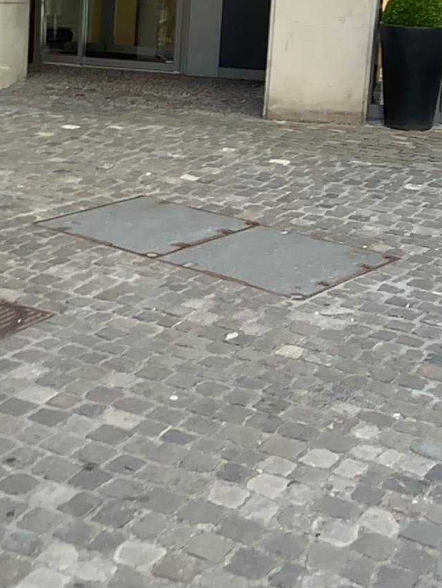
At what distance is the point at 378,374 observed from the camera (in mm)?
3349

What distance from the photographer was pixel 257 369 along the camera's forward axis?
335 cm

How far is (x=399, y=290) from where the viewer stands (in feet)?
13.4

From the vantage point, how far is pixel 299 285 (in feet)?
13.5

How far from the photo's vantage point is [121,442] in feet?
9.43

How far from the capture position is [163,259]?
14.3 ft
